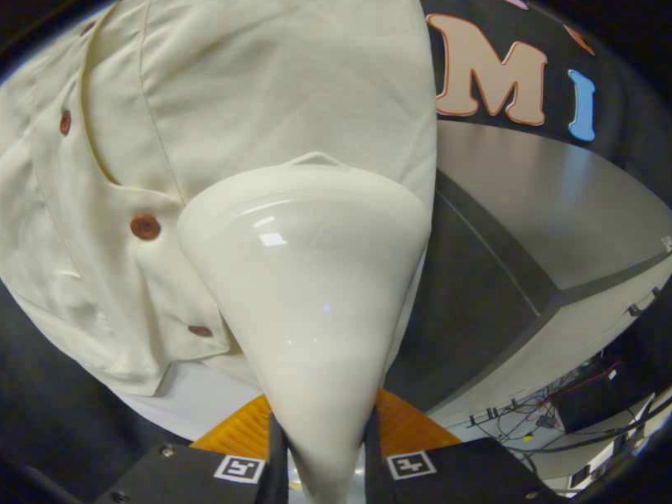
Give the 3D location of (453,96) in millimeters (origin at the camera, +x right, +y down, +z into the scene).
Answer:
(228, -355, 395)

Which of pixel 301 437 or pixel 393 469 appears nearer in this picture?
pixel 393 469

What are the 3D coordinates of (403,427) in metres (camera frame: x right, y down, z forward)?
(0.029, 0.081, 0.084)

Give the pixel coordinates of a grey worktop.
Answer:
(554, 210)

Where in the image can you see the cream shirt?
(190, 137)

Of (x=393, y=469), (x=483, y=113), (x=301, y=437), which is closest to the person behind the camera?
(x=393, y=469)

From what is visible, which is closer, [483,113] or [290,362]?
[290,362]

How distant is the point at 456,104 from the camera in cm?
40.7

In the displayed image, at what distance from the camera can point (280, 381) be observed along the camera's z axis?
0.306 ft

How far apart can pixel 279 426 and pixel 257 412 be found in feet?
0.053

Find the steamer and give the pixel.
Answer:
(307, 301)

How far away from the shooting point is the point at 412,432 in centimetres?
7.9

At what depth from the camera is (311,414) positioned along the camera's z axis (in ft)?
0.282

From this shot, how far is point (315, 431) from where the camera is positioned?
83 millimetres

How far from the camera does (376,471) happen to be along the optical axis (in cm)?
5.5

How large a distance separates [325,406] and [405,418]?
0.038 meters

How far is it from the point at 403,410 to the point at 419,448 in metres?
0.032

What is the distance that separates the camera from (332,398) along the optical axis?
0.088m

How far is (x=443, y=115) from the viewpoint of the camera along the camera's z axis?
429 mm

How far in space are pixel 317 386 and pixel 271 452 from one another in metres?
0.036
